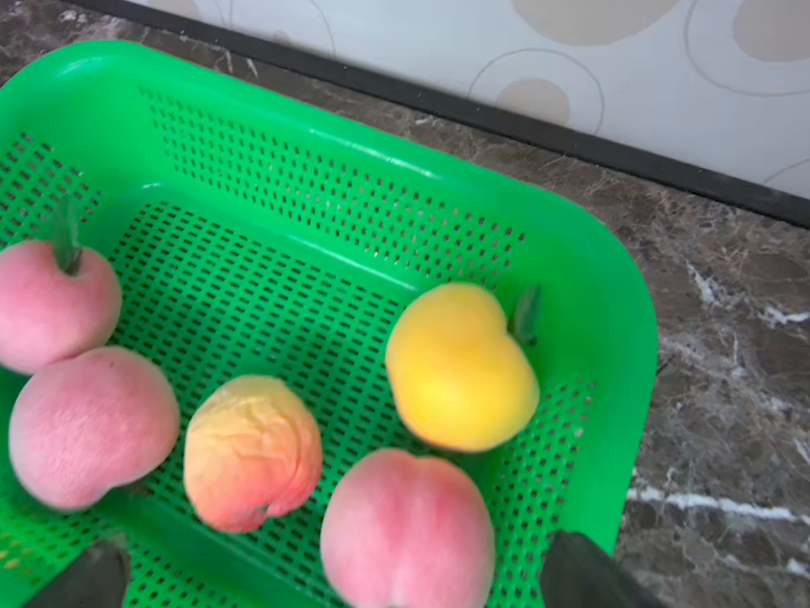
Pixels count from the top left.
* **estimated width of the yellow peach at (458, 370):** 7.3 centimeters.
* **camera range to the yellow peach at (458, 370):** 22.9 centimeters.
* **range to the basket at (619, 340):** 20.7 centimeters.
